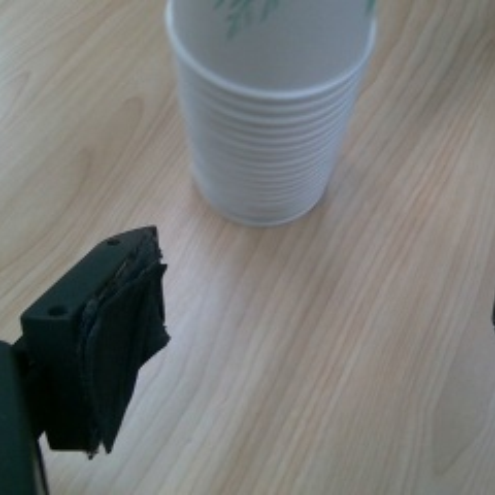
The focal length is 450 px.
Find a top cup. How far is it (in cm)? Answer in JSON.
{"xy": [273, 46], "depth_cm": 12.8}
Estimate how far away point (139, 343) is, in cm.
8.6
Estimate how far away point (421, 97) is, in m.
0.27
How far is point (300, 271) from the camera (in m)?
0.22
